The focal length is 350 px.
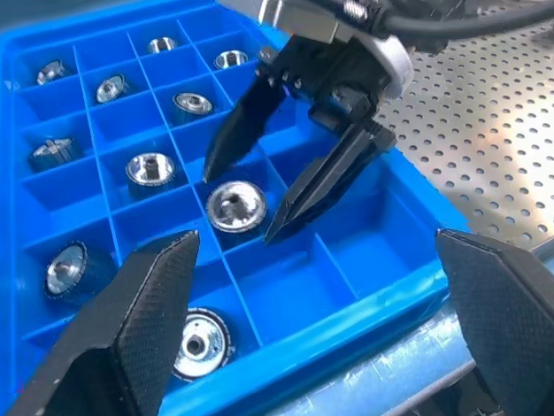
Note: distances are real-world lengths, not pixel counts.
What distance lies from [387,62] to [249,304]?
5.87 inches

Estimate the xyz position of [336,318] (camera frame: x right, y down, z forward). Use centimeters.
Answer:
(2.7, 5.0, 15.6)

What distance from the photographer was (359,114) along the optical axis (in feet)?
0.56

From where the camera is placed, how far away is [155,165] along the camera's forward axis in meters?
0.24

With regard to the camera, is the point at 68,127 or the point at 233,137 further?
the point at 68,127

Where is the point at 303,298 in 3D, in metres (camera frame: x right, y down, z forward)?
(0.016, 0.054, 0.206)

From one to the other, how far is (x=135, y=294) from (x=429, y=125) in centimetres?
30.8

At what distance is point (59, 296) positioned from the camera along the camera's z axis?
0.19 metres

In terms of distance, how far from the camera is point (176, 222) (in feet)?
0.76

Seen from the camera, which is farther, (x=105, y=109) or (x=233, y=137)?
(x=105, y=109)

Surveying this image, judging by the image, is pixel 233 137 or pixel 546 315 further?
pixel 233 137

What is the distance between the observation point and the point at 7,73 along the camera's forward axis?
279mm

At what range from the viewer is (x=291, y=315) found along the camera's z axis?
0.20 m

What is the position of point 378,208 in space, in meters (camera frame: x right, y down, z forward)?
(0.065, 0.000, 0.221)

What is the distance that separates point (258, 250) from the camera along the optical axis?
0.652ft

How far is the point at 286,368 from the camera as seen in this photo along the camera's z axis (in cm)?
14.3

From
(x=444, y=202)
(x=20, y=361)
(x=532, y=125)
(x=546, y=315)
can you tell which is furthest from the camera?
(x=532, y=125)

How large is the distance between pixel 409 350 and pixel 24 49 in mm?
388

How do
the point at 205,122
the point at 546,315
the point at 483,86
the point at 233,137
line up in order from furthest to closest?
the point at 483,86 → the point at 205,122 → the point at 233,137 → the point at 546,315

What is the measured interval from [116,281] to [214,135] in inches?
6.22

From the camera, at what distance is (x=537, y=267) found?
0.07m

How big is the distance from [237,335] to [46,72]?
0.946 feet

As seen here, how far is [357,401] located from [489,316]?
0.386 feet
